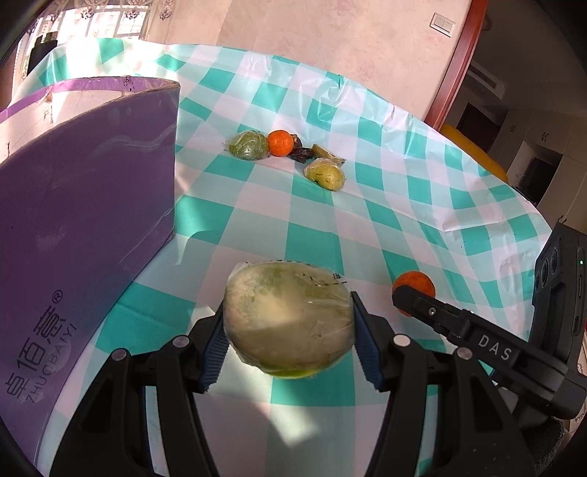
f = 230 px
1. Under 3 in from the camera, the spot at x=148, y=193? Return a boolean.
False
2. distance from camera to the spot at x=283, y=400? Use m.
Around 0.108 m
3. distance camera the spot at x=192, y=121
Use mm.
Around 282 mm
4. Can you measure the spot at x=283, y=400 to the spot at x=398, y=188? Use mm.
Around 403 mm
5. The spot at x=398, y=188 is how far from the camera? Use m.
Around 0.393 m
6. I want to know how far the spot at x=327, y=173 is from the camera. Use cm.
Around 30.4 cm
